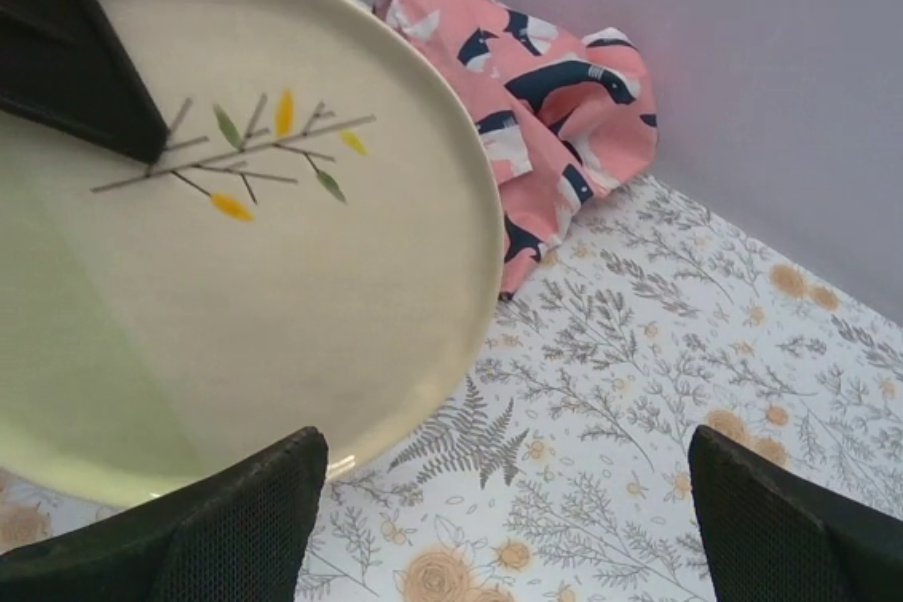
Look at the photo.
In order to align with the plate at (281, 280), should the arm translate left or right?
Aligning the TCP with the plate at (281, 280) requires a shift to the left.
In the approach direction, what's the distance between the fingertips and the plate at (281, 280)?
The fingertips would come level with the plate at (281, 280) after a forward move of 9.0 centimetres.
